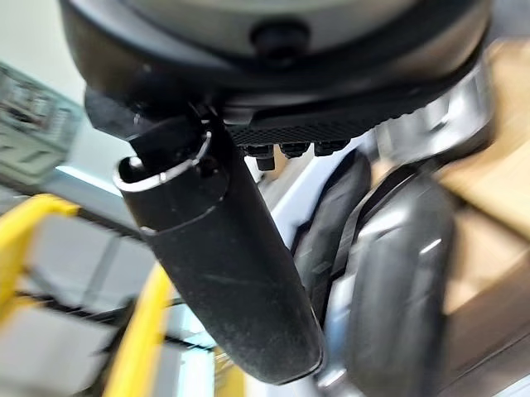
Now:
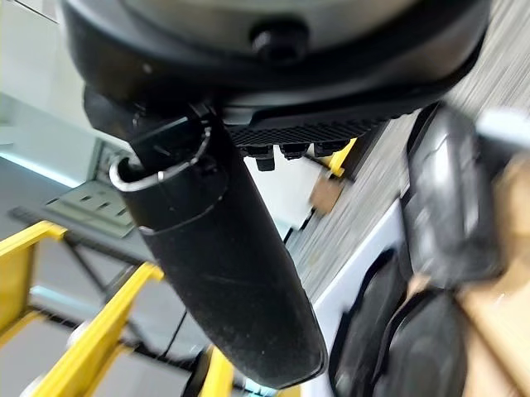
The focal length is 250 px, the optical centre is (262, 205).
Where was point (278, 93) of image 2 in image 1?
on the gripper
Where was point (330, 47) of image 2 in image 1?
on the gripper
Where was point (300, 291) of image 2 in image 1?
on the gripper
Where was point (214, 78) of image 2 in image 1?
on the gripper
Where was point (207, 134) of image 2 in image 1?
on the gripper
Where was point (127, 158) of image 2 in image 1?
on the gripper
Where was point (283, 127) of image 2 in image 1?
on the gripper
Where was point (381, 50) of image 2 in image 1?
on the gripper
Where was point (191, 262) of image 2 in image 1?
on the gripper
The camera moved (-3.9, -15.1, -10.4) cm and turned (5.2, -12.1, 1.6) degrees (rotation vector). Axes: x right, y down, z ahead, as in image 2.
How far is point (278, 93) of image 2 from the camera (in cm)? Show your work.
In image 1: it moves with the camera, so can't triangulate
Depth ≈ 5.3 cm
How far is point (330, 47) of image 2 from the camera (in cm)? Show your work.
In image 1: it moves with the camera, so can't triangulate
Depth ≈ 4.6 cm
